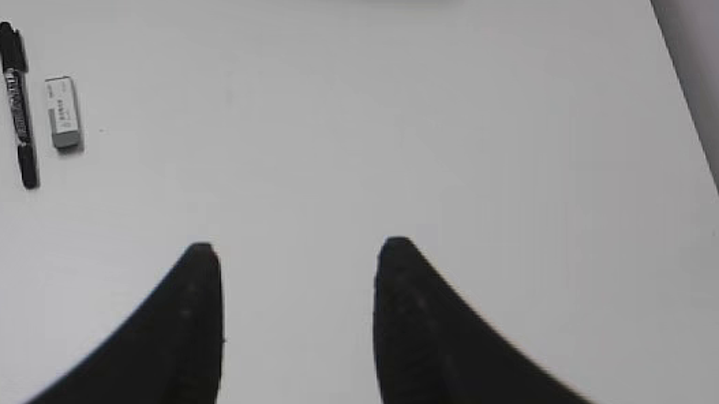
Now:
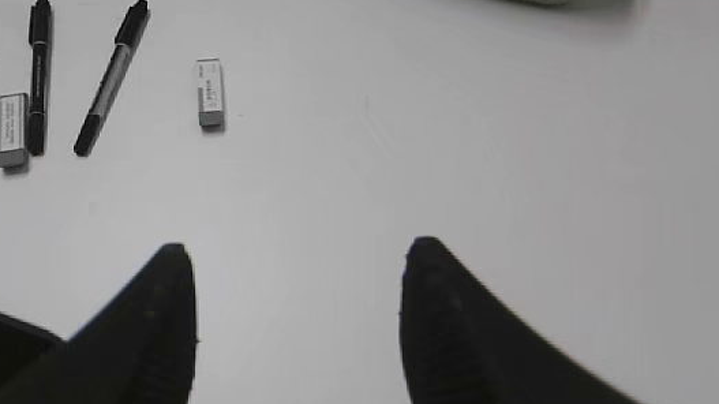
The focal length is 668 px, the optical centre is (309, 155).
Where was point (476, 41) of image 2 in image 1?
[325, 22]
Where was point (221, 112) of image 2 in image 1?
[77, 131]
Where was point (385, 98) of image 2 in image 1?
[246, 90]
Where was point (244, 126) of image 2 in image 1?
[105, 142]
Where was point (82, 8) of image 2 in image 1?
out of view
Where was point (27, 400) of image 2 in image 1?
on the gripper
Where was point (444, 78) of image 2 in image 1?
[300, 62]
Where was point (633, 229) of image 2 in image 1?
[492, 175]
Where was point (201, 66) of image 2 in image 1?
[49, 85]
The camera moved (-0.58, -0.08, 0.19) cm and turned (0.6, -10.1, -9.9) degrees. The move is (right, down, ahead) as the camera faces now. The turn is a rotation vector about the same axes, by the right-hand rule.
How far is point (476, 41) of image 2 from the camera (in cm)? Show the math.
Same point in image 1: (325, 22)
Lens distortion: small
Corrected for the turn = (325, 22) rotated by (-0.6, 10.1, 9.9) degrees = (467, 41)
Shift in x = 467 − 476 = -9 px, too small to triangulate
Estimated depth ≈ 47.2 cm
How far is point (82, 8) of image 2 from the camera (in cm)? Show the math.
Same point in image 1: out of view, so can't triangulate
Estimated depth ≈ 47.5 cm
